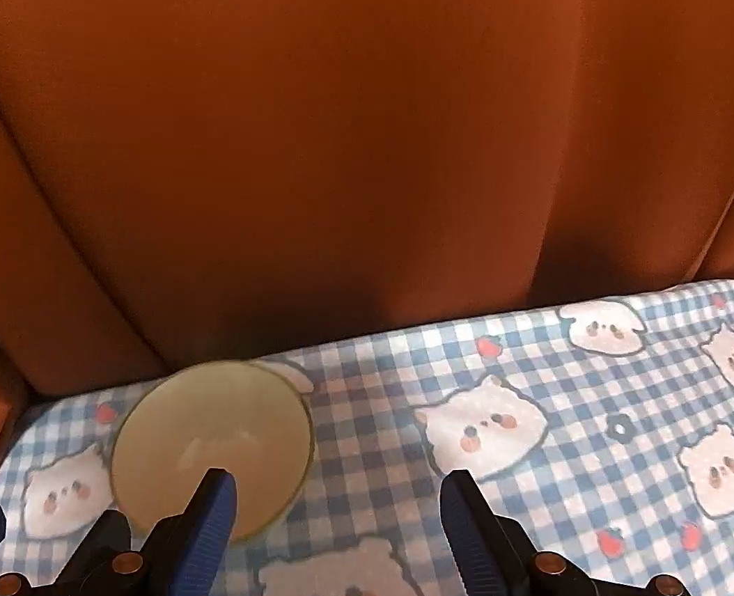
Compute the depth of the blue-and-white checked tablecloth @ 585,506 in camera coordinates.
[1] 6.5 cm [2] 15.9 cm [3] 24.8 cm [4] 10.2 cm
[3] 24.8 cm
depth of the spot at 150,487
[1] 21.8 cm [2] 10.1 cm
[1] 21.8 cm
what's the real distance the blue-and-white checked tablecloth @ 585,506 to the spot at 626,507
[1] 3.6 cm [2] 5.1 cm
[1] 3.6 cm
